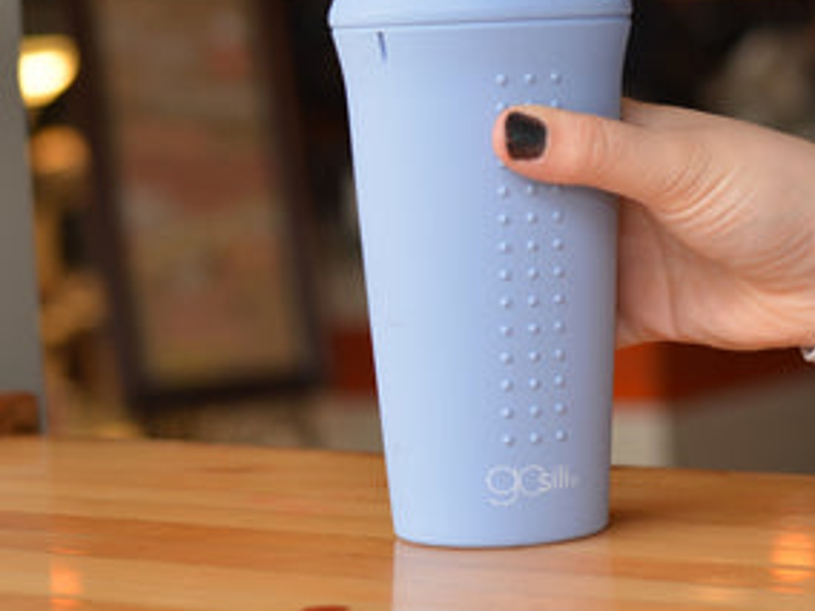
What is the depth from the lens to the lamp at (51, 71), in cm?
381.2
